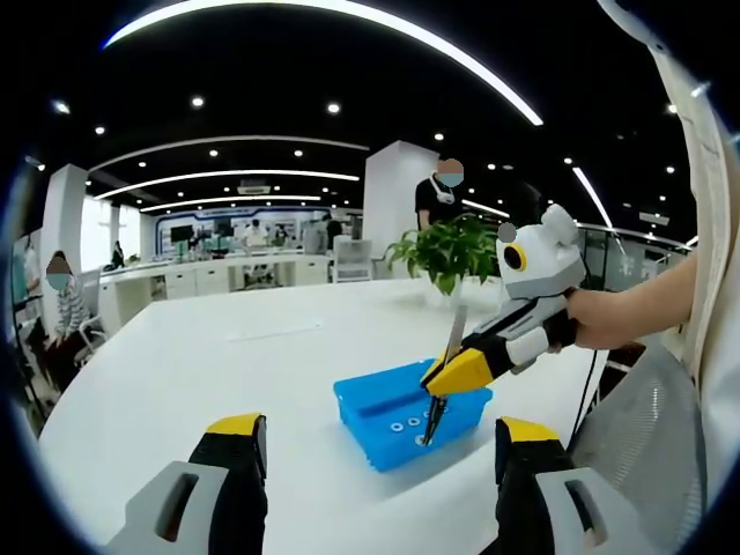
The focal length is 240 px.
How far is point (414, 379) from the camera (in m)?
0.344
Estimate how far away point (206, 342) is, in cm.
46.2
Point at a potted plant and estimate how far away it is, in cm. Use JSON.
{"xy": [456, 249], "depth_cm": 72.7}
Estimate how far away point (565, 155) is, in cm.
229.1
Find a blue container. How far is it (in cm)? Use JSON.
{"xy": [384, 405], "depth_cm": 31.7}
